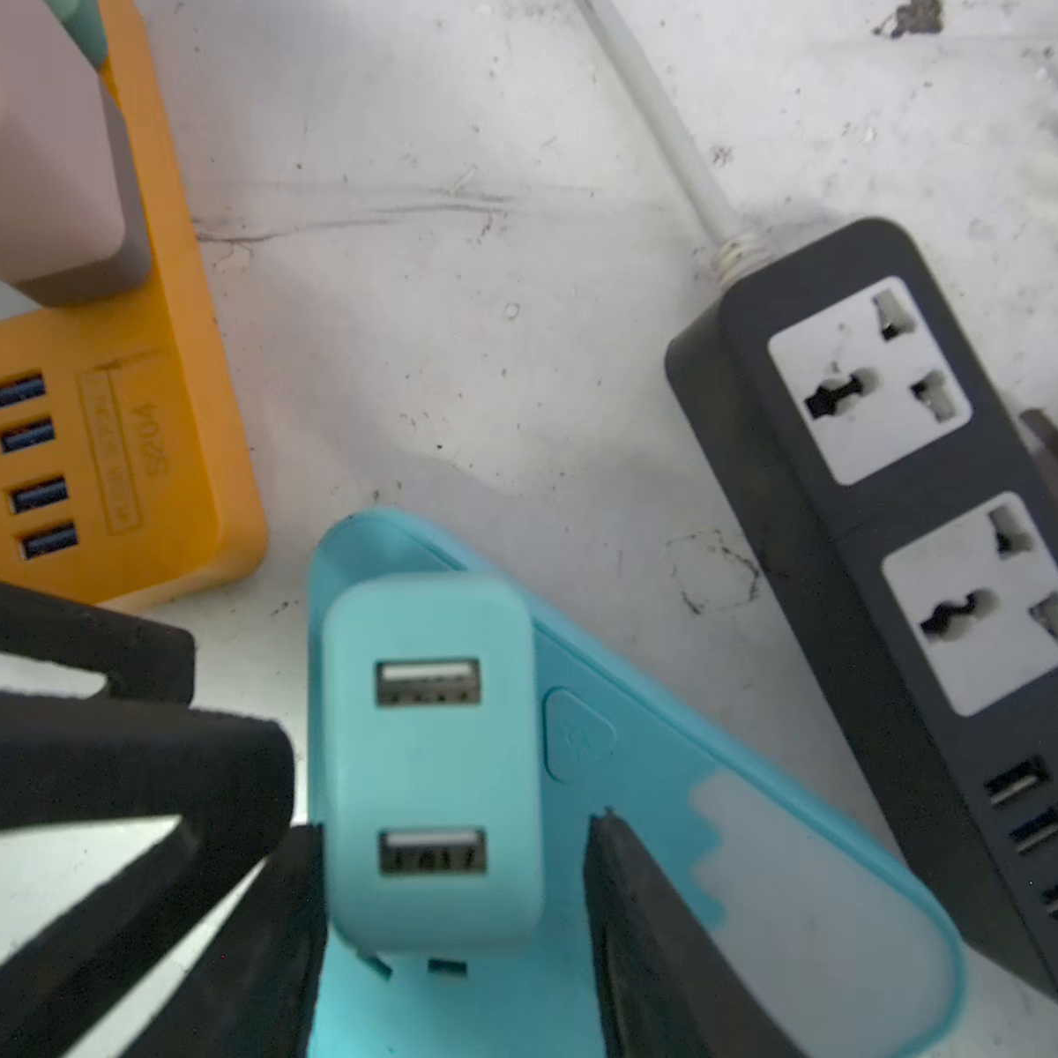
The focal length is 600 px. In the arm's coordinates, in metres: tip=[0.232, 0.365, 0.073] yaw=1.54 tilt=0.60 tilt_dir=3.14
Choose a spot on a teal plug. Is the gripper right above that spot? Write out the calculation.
Teal plug: at (431, 770)
Where the gripper would land: (443, 851)
Offset right in the image ≈ -0.001 m
Offset up in the image ≈ 0.019 m
Image right, in the arm's axes = (cos(yaw), sin(yaw)) = (cos(1.54), sin(1.54)) = (0.031, 1.000)
Image up, in the arm's axes = (-sin(yaw), cos(yaw)) = (-1.000, 0.031)
Move = offset right * image right + offset up * image up = -0.001 * (0.031, 1.000) + 0.019 * (-1.000, 0.031) = (-0.019, 0.000) m
Goal = tip + move = (0.232, 0.365) + (-0.019, 0.000) = (0.213, 0.365) m
Length of the move = sqrt((-0.019)^2 + 0.000^2) = 0.019 m
Lined up (within 0.02 m)? 0.019 < 0.02, so yes
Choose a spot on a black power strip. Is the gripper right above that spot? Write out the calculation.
Black power strip: at (898, 596)
Where the gripper would land: (443, 851)
Offset right in the image ≈ 0.094 m
Offset up in the image ≈ 0.038 m
Image right, in the arm's axes = (cos(yaw), sin(yaw)) = (cos(1.54), sin(1.54)) = (0.031, 1.000)
Image up, in the arm's axes = (-sin(yaw), cos(yaw)) = (-1.000, 0.031)
Move = offset right * image right + offset up * image up = 0.094 * (0.031, 1.000) + 0.038 * (-1.000, 0.031) = (-0.035, 0.095) m
Goal = tip + move = (0.232, 0.365) + (-0.035, 0.095) = (0.197, 0.460) m
Length of the move = sqrt((-0.035)^2 + 0.095^2) = 0.101 m
Lined up (within 0.02 m)? 0.101 >= 0.02, so no
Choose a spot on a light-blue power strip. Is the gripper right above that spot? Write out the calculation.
Light-blue power strip: at (759, 871)
Where the gripper would land: (443, 851)
Offset right in the image ≈ 0.055 m
Offset up in the image ≈ -0.007 m
Image right, in the arm's axes = (cos(yaw), sin(yaw)) = (cos(1.54), sin(1.54)) = (0.031, 1.000)
Image up, in the arm's axes = (-sin(yaw), cos(yaw)) = (-1.000, 0.031)
Move = offset right * image right + offset up * image up = 0.055 * (0.031, 1.000) + (-0.007) * (-1.000, 0.031) = (0.009, 0.055) m
Goal = tip + move = (0.232, 0.365) + (0.009, 0.055) = (0.241, 0.420) m
Length of the move = sqrt(0.009^2 + 0.055^2) = 0.056 m
Lined up (within 0.02 m)? 0.056 >= 0.02, so no
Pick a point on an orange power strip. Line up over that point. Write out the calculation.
Orange power strip: at (164, 459)
Where the gripper would land: (443, 851)
Offset right in the image ≈ -0.059 m
Offset up in the image ≈ 0.064 m
Image right, in the arm's axes = (cos(yaw), sin(yaw)) = (cos(1.54), sin(1.54)) = (0.031, 1.000)
Image up, in the arm's axes = (-sin(yaw), cos(yaw)) = (-1.000, 0.031)
Move = offset right * image right + offset up * image up = -0.059 * (0.031, 1.000) + 0.064 * (-1.000, 0.031) = (-0.066, -0.057) m
Goal = tip + move = (0.232, 0.365) + (-0.066, -0.057) = (0.166, 0.308) m
Length of the move = sqrt((-0.066)^2 + (-0.057)^2) = 0.087 m
Already lined up (within 0.02 m)? 0.087 >= 0.02, so no
